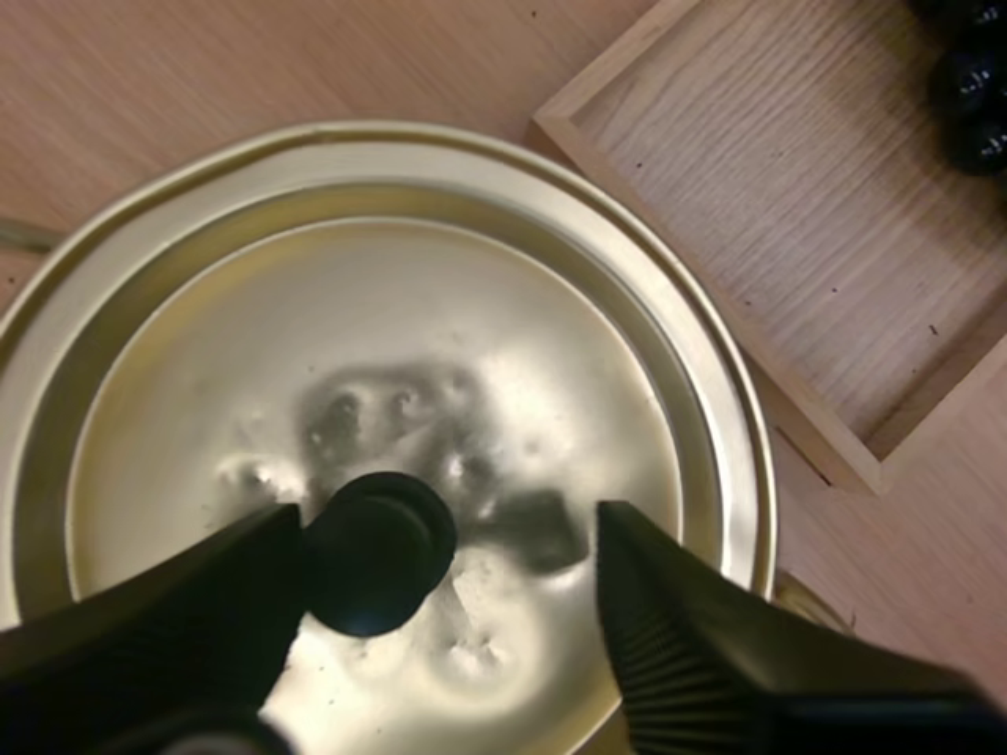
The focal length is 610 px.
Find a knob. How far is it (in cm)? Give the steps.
Location: (378, 551)
Edges: (323, 510), (425, 598)
Size in pixels = sqrt((425 - 323)^2 + (598 - 510)^2) = 135 px
Physical size ≈ 2.6 cm
Distance from the camera = focal length * physical size / size in pixels = 610 * 2.6 / 135 = 11.7 cm
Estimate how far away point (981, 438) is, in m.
0.221
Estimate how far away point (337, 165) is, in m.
0.127
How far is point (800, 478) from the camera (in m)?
0.214
